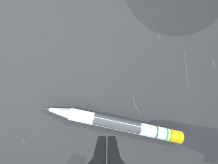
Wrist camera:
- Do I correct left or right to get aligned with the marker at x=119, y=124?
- right
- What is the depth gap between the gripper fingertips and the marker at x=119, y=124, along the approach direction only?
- 37 mm
